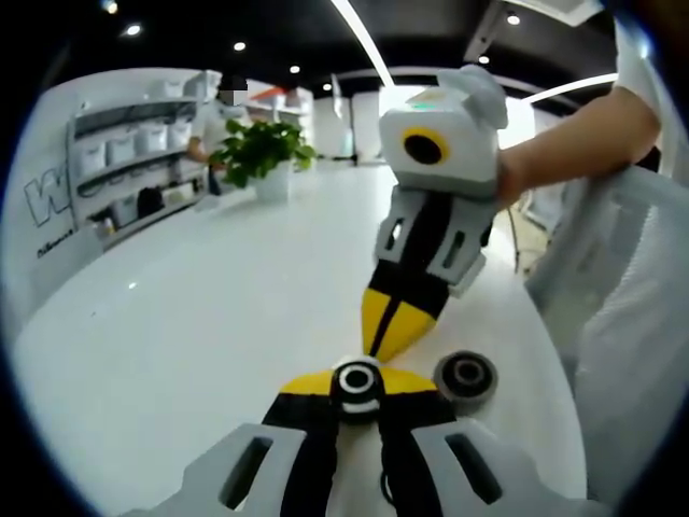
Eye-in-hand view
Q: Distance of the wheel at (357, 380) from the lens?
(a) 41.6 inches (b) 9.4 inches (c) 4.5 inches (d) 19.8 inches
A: c
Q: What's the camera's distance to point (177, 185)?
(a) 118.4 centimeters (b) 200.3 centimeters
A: b
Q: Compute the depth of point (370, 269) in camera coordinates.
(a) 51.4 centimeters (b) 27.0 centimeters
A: b
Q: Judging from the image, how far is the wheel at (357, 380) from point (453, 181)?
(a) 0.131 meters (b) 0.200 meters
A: a
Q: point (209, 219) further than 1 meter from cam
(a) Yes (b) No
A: b
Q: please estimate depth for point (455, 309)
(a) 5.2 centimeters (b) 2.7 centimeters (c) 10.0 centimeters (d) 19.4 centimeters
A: d
